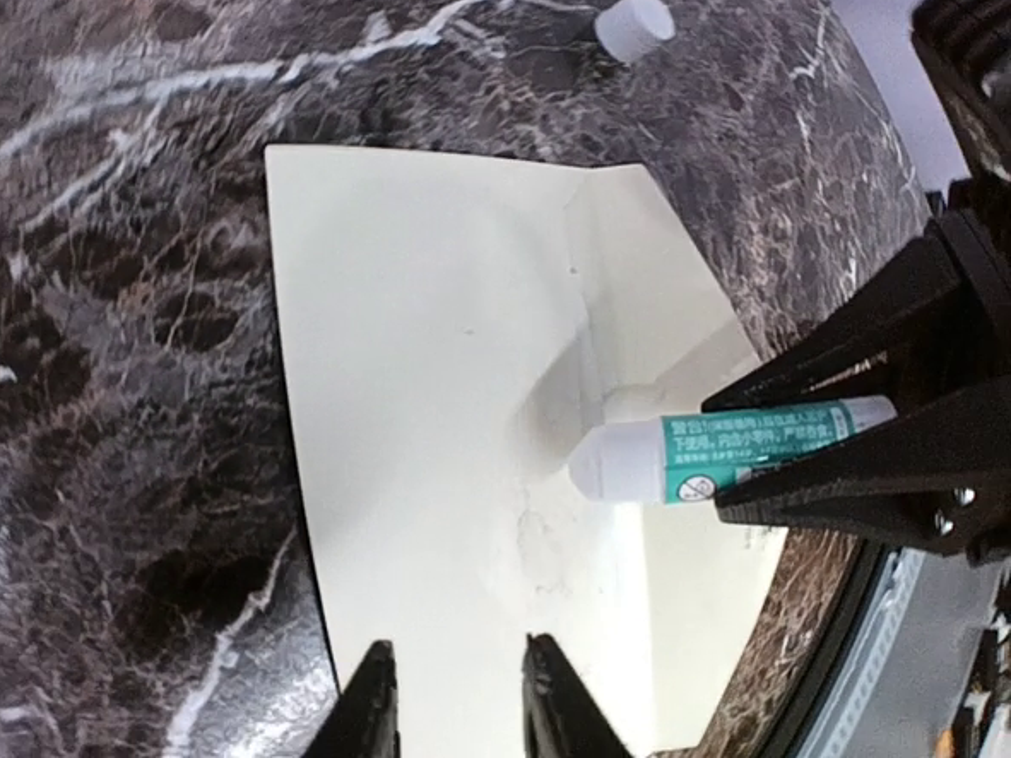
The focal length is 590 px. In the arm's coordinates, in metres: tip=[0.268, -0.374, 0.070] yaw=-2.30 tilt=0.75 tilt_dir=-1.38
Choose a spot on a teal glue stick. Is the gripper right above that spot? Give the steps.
Teal glue stick: pixel (671, 459)
Spot straight below the gripper: (358, 595)
Error right in the picture ≈ 0.063 m
Error up in the picture ≈ 0.033 m
Picture right, in the arm's axes = (cos(yaw), sin(yaw)) = (cos(-2.30), sin(-2.30)) = (-0.666, -0.746)
Picture up, in the arm's axes = (-sin(yaw), cos(yaw)) = (0.746, -0.666)
Move = error right * picture right + error up * picture up = 0.063 * (-0.666, -0.746) + 0.033 * (0.746, -0.666) = (-0.017, -0.069) m
New position = tip + move = (0.268, -0.374) + (-0.017, -0.069) = (0.251, -0.443) m
Distance to move = sqrt((-0.017)^2 + (-0.069)^2) = 0.071 m
Lined up (within 0.02 m)? 0.071 >= 0.02, so no
